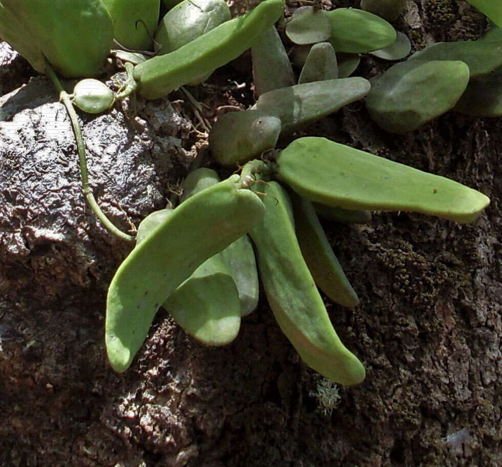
### how far away is the vine stem located at (82, 156) from the camera in this shot
Report lengths in millimetres. Reply in plain English.
That's 254 millimetres.

### The vine stem located at (82, 156) is how far from the spot at pixel (114, 399), in millimetres? Reply in plain English.
Around 71 millimetres.

### Check: the spot at pixel (305, 303) nearer than 500 millimetres to camera? Write 1 for yes and 0 for no.
1

### Along the viewing direction, how far away is the spot at pixel (18, 390), in millimetres? Reply in plain English.
265 millimetres.

### From the camera's point of view, is the spot at pixel (114, 399) more than 120 millimetres away? Write 1 for yes and 0 for no.
1

### what depth is the spot at pixel (202, 401) at
Report lengths in millimetres. Reply in plain English.
Roughly 257 millimetres from the viewpoint.

